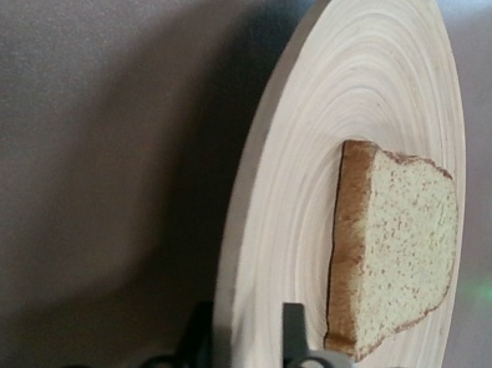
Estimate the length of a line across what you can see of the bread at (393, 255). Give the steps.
Physical size ≈ 10.7 cm
Endpoints: (387, 336), (402, 155)
Size in pixels = sqrt((402 - 387)^2 + (336 - 155)^2) = 182 px
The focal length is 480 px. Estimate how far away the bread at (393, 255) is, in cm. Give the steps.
Depth = focal length * physical size / size in pixels = 480 * 10.7 / 182 = 28.2 cm
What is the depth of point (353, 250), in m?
0.253
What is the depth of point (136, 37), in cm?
17.4
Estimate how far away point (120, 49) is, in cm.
16.8
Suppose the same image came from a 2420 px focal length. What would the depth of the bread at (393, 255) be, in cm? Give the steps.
Depth = focal length * physical size / size in pixels = 2420 * 10.7 / 182 = 142.3 cm
